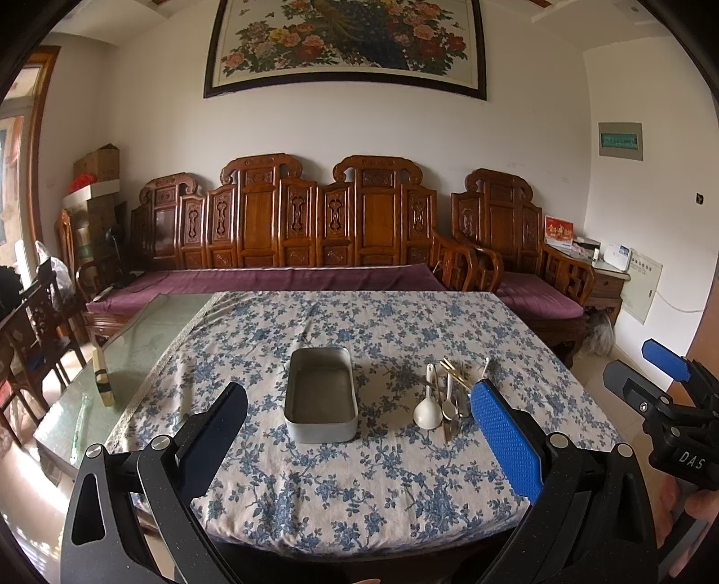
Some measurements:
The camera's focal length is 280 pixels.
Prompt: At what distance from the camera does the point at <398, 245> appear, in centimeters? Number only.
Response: 156.7

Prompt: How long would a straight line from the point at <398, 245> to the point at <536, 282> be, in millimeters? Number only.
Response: 872

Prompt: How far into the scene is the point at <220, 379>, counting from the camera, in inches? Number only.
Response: 21.3

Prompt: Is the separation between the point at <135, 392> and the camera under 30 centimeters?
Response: No.

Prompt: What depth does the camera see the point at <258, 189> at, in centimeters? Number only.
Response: 145.4

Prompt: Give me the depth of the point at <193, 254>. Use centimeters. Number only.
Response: 151.4

